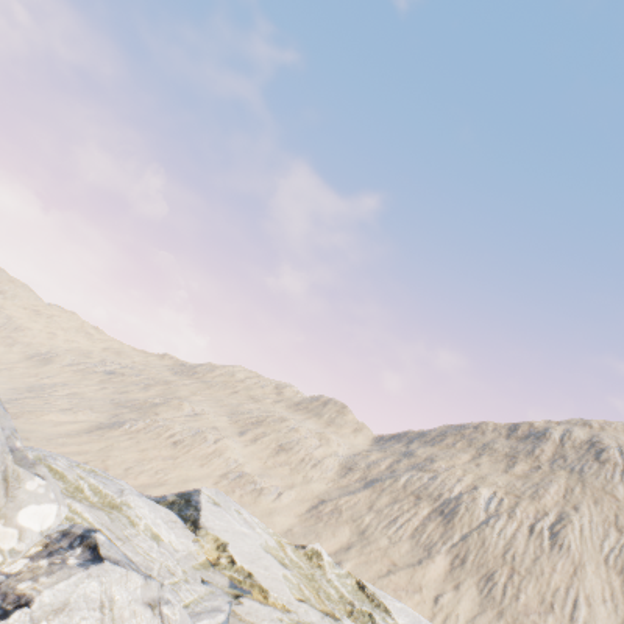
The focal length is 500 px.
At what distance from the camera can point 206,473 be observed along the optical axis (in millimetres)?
74930

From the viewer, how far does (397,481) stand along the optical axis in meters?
76.6

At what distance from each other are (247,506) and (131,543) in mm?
54224

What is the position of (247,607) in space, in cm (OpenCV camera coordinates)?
(-199, 964, 1648)

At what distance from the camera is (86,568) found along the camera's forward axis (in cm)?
984

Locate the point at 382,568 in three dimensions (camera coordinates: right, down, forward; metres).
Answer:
(8.28, 28.87, 55.40)

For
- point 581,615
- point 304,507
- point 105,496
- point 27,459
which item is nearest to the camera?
point 27,459

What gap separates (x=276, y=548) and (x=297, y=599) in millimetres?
3150

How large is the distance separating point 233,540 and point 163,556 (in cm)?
373

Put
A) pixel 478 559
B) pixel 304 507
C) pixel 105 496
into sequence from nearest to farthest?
pixel 105 496, pixel 478 559, pixel 304 507

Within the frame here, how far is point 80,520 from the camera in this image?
16491 mm

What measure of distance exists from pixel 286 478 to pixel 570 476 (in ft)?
145

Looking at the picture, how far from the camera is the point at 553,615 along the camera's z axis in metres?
47.9

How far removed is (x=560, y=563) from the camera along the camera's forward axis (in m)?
54.8

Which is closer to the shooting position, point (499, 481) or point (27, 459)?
point (27, 459)

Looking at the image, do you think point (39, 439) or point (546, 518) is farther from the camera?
point (39, 439)

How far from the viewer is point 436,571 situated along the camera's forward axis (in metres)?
54.9

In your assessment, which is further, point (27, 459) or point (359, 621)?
point (359, 621)

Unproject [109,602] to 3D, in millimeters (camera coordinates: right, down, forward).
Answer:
(-3725, 5499, 9795)

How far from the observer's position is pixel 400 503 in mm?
69932

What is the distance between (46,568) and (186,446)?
73.8m

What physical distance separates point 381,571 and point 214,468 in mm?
31662

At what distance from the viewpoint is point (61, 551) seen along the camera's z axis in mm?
10766
